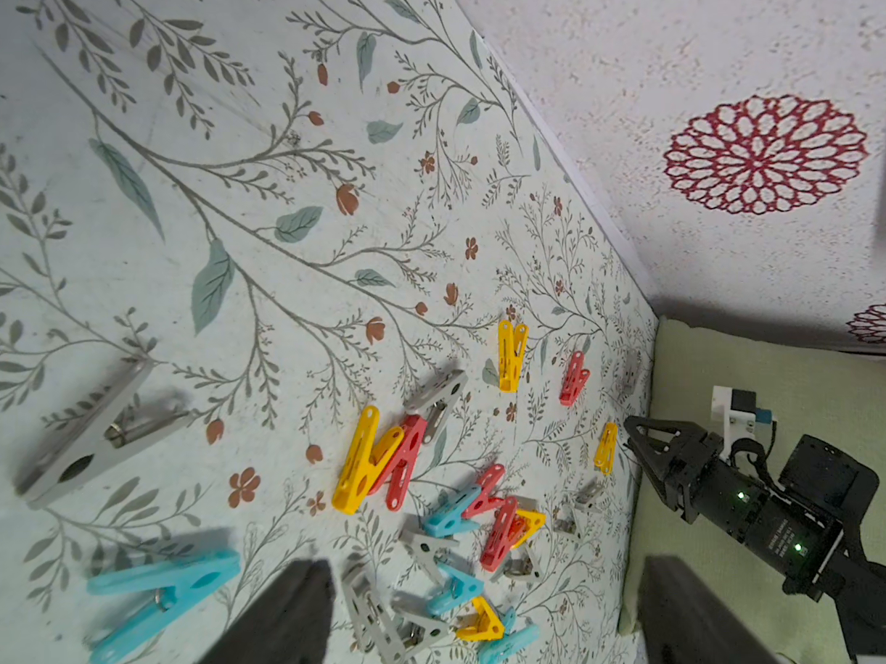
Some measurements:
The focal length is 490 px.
Q: Toward the teal clothespin at (x=466, y=585): must the teal-blue clothespin at (x=181, y=581) shift left or right in the frame?
A: right
Q: The teal-blue clothespin at (x=181, y=581) doesn't move, so does the teal clothespin at (x=466, y=585) have to travel farther from the camera or closer to the camera to get to it?
A: closer
Q: The gripper should line up with the teal clothespin at (x=466, y=585). Does that mean moving down or up in the image?
A: down
